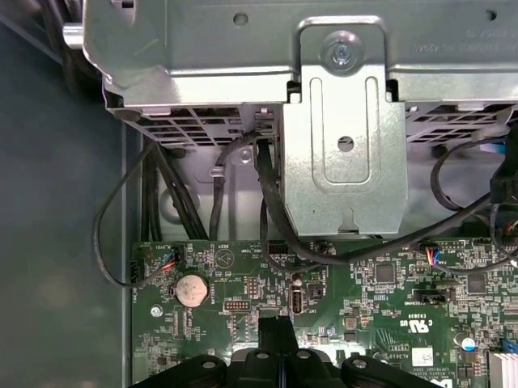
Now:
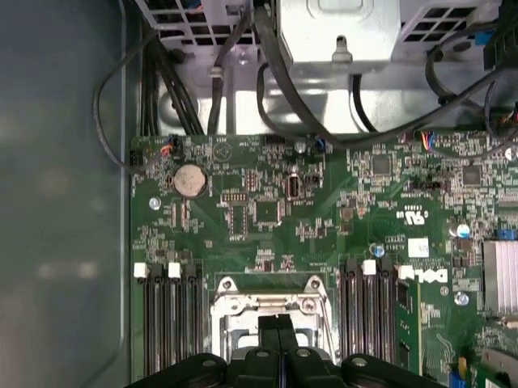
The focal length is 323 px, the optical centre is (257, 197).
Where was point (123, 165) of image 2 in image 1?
[124, 285]
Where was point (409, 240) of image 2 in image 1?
[413, 349]
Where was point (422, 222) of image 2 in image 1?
[426, 331]
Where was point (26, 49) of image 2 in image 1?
[25, 227]
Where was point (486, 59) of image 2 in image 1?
[492, 188]
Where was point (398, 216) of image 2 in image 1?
[402, 324]
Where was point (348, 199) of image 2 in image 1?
[351, 307]
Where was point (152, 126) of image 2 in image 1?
[153, 226]
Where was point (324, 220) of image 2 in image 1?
[327, 329]
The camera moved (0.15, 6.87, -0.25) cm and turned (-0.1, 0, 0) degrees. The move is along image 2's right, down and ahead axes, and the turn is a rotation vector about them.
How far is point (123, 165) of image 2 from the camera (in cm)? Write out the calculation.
In image 1: (124, 285)
Lens distortion: small
Corrected for the turn = (124, 285) rotated by (0.1, 0, 0) degrees = (124, 284)
Shift in y = 284 - 165 = 119 px
Pixels from centre = 284 - 197 = 87 px
Depth = (focal length * move down - pixels from centre * move ahead) / shift = (323 * 6.87 - 87 * (-0.25)) / 119 = (2219.01 - (-21.75)) / 119 = 2240.76 / 119 = 18.8 cm
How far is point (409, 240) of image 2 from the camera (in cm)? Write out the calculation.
In image 1: (413, 349)
Lens distortion: small
Corrected for the turn = (413, 349) rotated by (0.1, 0, 0) degrees = (413, 348)
Shift in y = 348 - 240 = 108 px
Pixels from centre = 348 - 197 = 151 px
Depth = (focal length * move down - pixels from centre * move ahead) / shift = (323 * 6.87 - 151 * (-0.25)) / 108 = (2219.01 - (-37.75)) / 108 = 2256.76 / 108 = 20.9 cm
